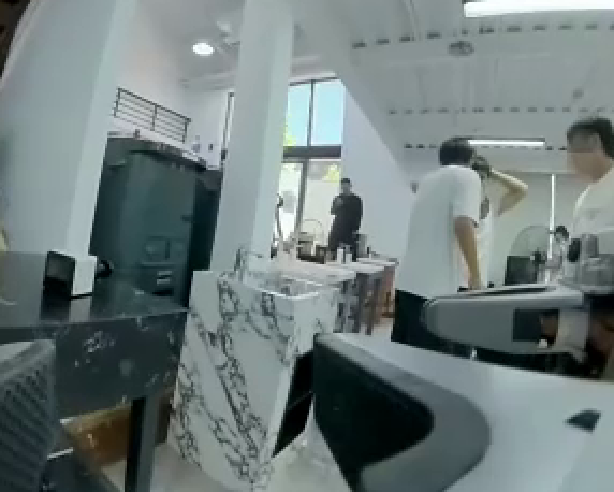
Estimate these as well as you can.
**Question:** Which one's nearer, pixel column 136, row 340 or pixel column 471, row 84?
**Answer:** Pixel column 136, row 340

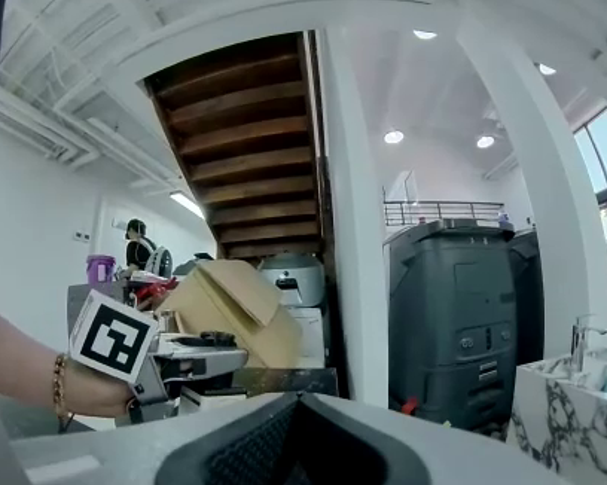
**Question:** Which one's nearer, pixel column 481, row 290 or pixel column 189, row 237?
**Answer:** Pixel column 481, row 290

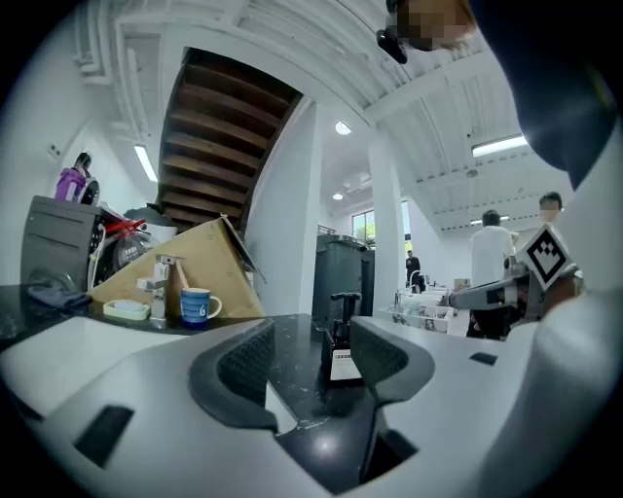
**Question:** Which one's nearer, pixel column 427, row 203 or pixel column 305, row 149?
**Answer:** Pixel column 305, row 149

